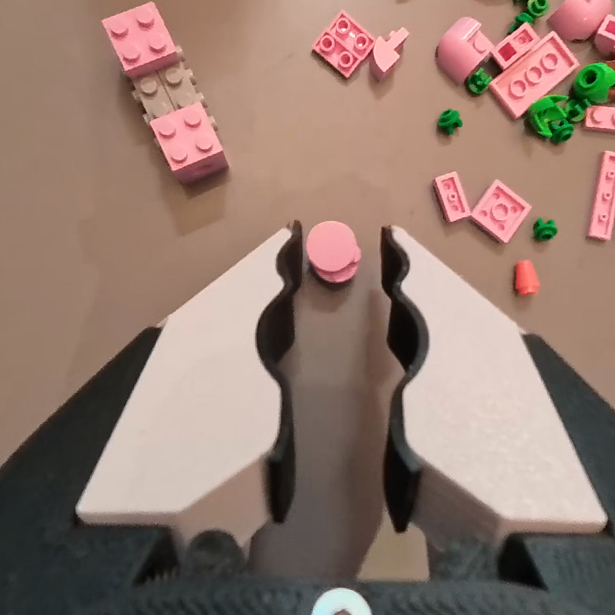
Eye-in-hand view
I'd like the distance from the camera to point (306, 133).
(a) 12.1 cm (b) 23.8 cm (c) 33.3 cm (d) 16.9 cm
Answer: d
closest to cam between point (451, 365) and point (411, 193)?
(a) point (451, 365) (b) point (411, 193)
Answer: a
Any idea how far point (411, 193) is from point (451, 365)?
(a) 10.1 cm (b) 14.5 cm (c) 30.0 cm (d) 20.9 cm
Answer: a
